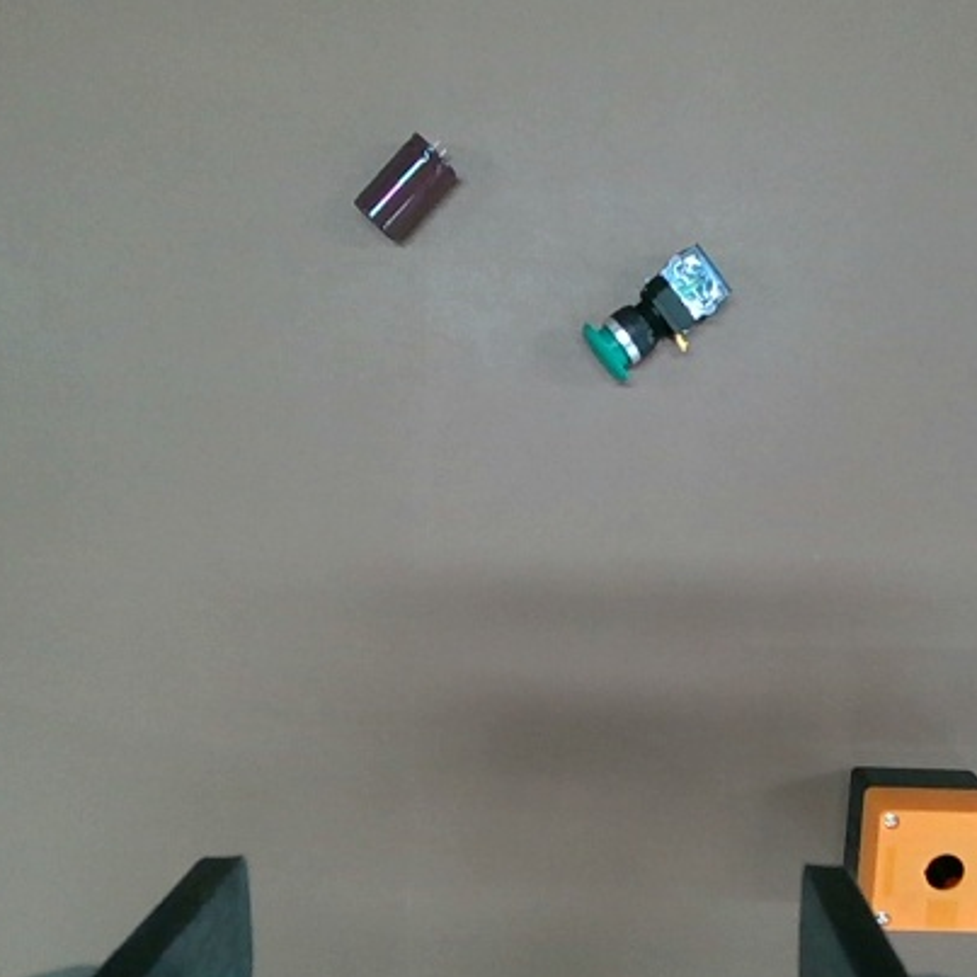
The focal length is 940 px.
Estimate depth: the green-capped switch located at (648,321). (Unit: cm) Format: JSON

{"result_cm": 51.4}

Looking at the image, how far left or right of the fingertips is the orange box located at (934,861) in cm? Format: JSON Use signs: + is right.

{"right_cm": 20.7}

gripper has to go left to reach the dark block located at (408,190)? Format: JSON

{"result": true}

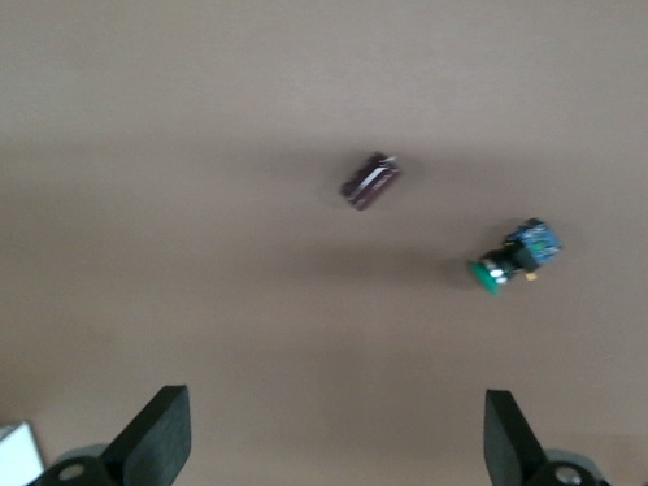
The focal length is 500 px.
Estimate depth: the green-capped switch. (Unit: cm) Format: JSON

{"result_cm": 46.5}

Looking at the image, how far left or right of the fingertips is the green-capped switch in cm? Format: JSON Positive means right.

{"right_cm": 14.2}

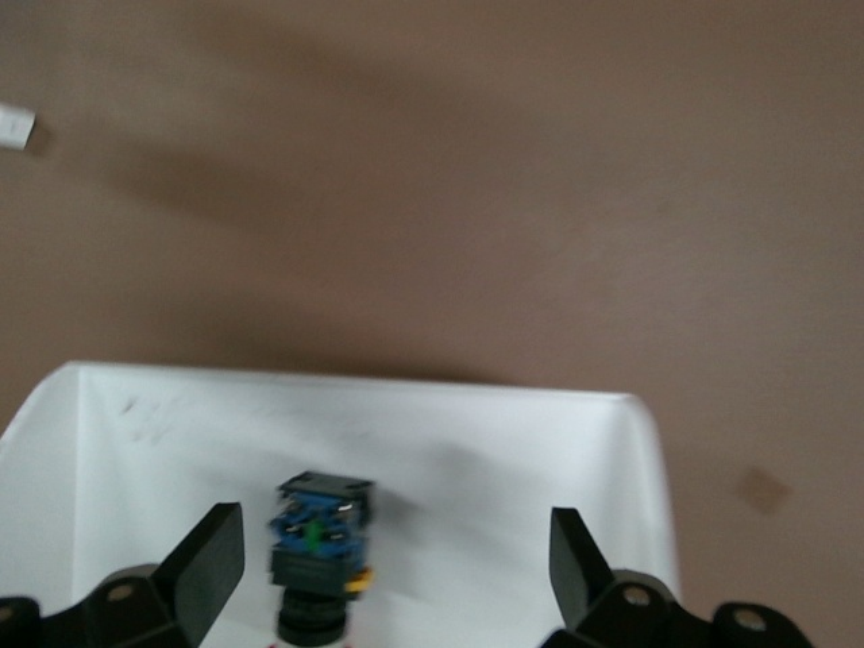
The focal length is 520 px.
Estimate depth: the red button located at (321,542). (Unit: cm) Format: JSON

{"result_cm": 22.2}

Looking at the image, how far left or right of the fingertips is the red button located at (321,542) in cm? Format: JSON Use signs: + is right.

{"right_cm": -3.7}

